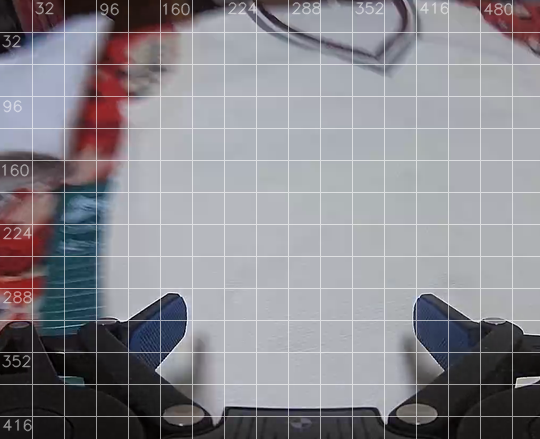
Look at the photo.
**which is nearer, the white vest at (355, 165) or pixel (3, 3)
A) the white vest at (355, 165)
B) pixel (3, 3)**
A

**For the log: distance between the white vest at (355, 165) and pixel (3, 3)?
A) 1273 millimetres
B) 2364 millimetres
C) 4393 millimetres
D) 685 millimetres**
B

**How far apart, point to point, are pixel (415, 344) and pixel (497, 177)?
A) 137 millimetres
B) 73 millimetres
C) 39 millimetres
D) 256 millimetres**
A

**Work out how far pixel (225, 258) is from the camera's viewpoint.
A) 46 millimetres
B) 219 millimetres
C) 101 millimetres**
B

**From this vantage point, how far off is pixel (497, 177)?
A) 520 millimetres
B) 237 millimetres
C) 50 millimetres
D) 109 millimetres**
B

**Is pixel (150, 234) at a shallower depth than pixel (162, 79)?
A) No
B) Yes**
B

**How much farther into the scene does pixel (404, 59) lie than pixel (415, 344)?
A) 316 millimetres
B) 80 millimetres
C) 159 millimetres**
C

